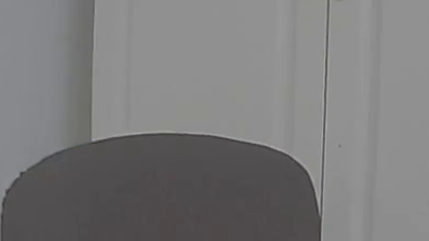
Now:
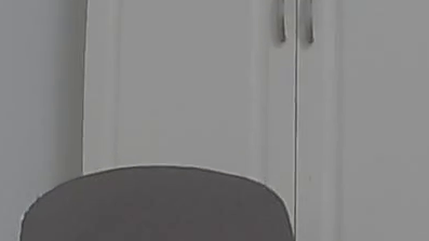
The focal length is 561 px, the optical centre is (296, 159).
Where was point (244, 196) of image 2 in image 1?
[265, 167]
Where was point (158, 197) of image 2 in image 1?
[164, 170]
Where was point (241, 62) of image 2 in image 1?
[266, 14]
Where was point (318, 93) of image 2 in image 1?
[352, 51]
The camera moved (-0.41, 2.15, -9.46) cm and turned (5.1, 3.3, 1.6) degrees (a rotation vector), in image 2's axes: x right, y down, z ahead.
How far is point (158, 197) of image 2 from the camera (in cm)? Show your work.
In image 1: (164, 170)
Lens distortion: small
Corrected for the turn = (164, 170) rotated by (-5.1, -3.3, -1.6) degrees = (130, 225)
Disparity in x = 130 − 158 = -28 px
Pixels from centre = 130 − 296 = -166 px
Depth = (focal length × move right − pixels from centre × move ahead) / disparity = (561 × (-0.41) − (-166) × (-9.46)) / (-28) = (-230.01 − 1570.36) / (-28) = -1800.37 / (-28) = 64.3 cm
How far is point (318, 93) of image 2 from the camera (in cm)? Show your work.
In image 1: (352, 51)
Lens distortion: small
Corrected for the turn = (352, 51) rotated by (-5.1, -3.3, -1.6) degrees = (317, 101)
Disparity in y = 101 − 93 = 8 px, too small to triangulate
Depth by eye ≈ 88.0 cm
